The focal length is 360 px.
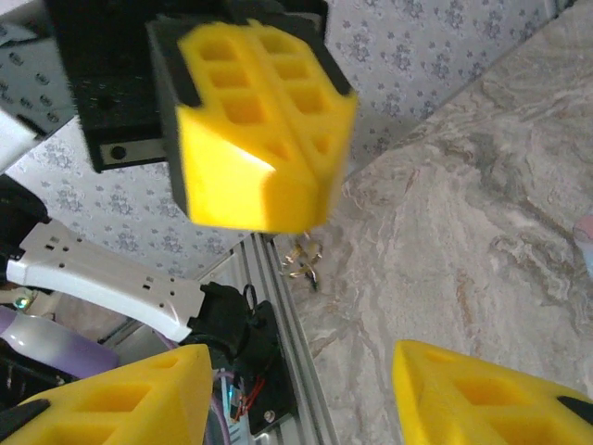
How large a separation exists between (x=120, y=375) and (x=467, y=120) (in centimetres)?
63.5

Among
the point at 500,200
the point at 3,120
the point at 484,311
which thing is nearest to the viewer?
the point at 3,120

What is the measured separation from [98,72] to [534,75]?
0.649 m

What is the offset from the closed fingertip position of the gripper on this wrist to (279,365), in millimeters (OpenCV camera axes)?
(-26, 159, 399)

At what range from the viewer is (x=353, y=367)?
43.3 cm

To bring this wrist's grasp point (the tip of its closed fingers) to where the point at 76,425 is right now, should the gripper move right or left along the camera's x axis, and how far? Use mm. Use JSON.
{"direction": "left", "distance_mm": 37}

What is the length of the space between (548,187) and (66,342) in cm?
83.5

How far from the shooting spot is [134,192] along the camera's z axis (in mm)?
674

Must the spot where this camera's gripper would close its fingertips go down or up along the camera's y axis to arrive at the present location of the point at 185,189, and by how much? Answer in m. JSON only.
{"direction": "up", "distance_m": 0.044}

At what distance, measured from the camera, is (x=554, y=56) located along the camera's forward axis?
0.563 meters

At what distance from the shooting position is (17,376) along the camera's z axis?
7.928ft

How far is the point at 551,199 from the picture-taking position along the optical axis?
41.4cm

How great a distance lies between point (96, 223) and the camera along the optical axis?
0.690 meters

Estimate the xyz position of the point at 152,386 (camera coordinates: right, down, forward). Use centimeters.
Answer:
(-2.8, 3.2, 7.0)

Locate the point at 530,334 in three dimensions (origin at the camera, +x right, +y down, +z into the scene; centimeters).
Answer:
(22.2, 10.6, 34.2)

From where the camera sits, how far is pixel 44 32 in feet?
0.629

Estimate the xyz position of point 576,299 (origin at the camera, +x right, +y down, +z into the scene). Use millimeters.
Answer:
(262, 72, 337)

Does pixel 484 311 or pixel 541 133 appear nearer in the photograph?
pixel 484 311

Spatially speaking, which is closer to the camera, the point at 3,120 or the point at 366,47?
the point at 3,120

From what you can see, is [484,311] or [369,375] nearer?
[484,311]

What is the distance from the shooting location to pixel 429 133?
0.629 meters

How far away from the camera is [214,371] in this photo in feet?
1.835

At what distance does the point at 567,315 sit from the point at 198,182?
0.379m

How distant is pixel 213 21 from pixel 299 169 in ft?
0.201

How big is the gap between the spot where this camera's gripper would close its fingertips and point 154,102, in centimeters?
10.2

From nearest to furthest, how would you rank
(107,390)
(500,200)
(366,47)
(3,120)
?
(107,390) → (3,120) → (500,200) → (366,47)

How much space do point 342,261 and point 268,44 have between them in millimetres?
472
